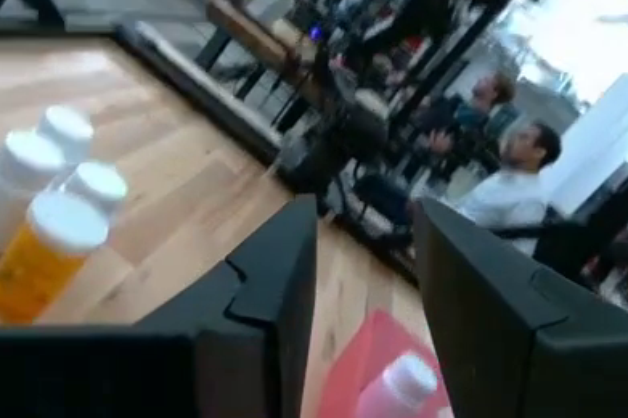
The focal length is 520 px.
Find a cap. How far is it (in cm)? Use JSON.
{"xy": [26, 156], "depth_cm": 30.9}
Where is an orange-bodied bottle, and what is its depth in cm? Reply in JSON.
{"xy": [61, 233], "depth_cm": 28.4}
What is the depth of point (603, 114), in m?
3.605
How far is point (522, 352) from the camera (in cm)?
6.2
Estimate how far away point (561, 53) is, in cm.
445.0
